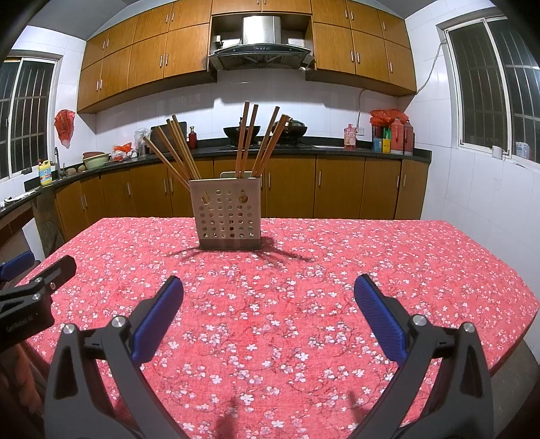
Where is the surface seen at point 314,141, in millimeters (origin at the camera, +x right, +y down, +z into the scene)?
(460, -793, 1956)

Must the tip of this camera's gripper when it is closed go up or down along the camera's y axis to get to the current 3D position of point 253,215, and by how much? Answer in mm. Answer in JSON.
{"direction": "up", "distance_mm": 45}

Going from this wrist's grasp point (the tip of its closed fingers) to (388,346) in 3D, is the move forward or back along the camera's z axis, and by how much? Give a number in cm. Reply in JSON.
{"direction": "back", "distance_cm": 6.4}

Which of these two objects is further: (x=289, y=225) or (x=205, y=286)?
(x=289, y=225)

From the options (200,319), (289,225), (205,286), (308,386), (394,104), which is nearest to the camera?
(308,386)

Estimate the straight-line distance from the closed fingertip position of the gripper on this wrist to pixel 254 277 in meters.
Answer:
0.207

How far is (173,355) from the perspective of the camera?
0.181 m

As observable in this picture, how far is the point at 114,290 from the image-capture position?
0.860ft

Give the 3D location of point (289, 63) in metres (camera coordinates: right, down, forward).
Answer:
(0.192, -1.474, 1.545)

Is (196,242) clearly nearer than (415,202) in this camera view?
Yes

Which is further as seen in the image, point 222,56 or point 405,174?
point 405,174

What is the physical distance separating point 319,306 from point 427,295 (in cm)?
19.1

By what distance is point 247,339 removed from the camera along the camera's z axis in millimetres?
214

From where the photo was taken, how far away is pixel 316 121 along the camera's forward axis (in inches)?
74.41

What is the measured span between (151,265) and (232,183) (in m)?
0.219

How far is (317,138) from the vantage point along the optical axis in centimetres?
194.4

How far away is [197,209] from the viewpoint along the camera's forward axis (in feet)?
1.234

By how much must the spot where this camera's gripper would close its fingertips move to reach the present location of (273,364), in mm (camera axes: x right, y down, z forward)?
(3, 116, 51)

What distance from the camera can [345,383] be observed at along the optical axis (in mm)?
152

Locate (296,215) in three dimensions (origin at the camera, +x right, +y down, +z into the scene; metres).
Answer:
(0.220, -0.040, 1.638)

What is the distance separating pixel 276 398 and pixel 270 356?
0.174 ft

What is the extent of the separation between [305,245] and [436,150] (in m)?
1.888

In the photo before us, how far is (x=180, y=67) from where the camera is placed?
1.307 meters

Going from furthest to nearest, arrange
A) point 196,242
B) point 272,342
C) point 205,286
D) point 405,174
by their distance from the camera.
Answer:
point 405,174 → point 196,242 → point 205,286 → point 272,342

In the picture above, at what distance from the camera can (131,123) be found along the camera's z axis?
1768 millimetres

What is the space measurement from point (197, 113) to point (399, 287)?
2.150m

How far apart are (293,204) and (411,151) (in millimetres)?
1399
